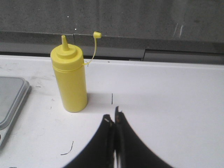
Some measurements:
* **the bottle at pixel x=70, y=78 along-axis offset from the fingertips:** 22.1cm
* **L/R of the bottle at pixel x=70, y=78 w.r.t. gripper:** Left
